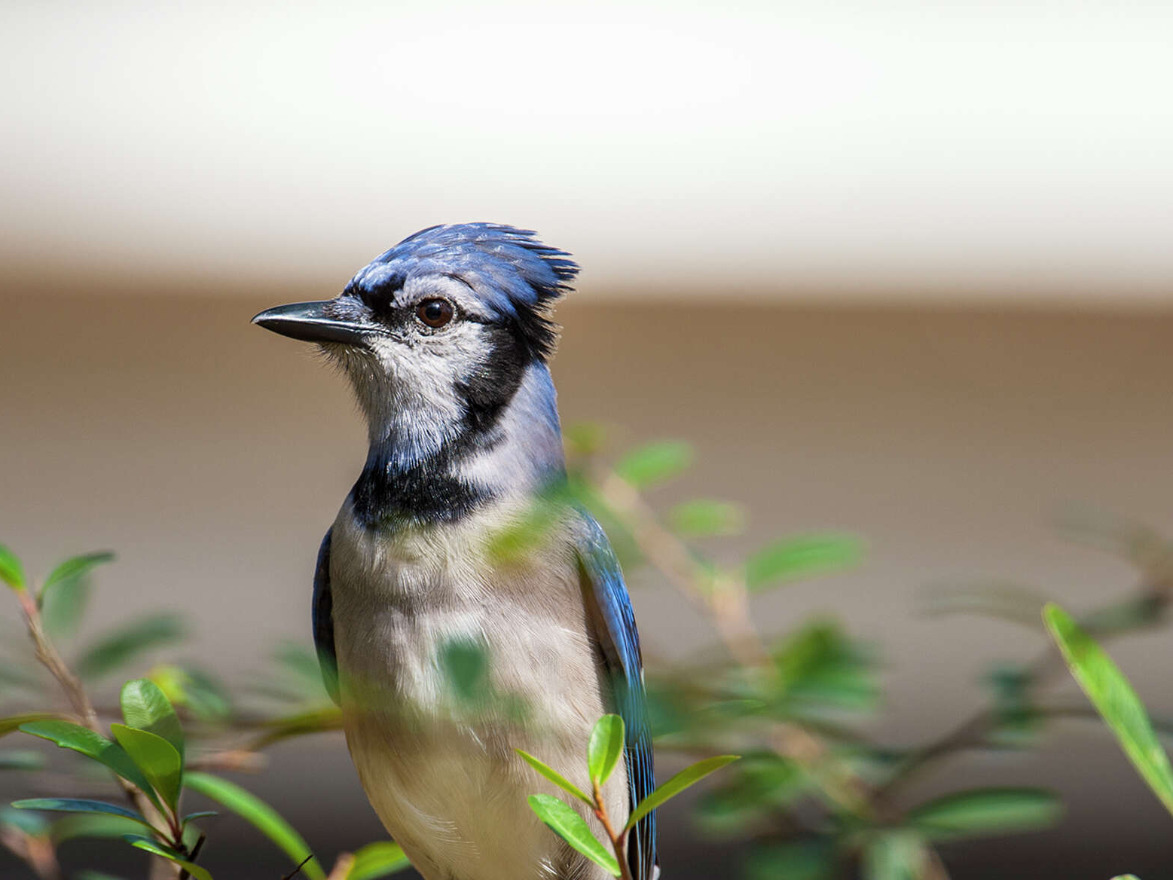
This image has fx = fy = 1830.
Looking through the camera, the thin branch at x=735, y=637 is about 0.426 m away.
